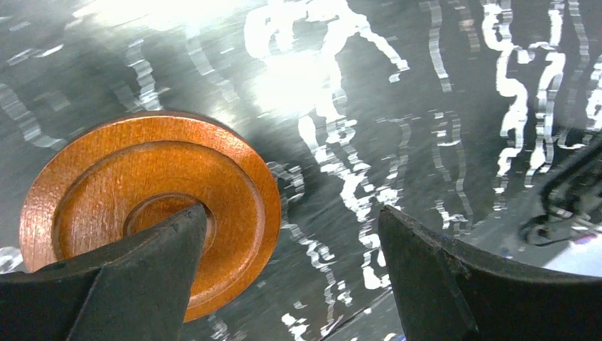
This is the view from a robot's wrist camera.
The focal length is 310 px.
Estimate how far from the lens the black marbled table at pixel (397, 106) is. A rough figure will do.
Maybe 18cm.
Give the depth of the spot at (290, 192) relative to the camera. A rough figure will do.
Roughly 17cm from the viewpoint.
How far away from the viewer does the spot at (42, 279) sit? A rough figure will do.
6cm, roughly.
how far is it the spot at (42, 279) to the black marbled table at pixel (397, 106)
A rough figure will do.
Best guess: 17cm.
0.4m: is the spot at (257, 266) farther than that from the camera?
No.
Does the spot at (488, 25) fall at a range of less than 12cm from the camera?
No.
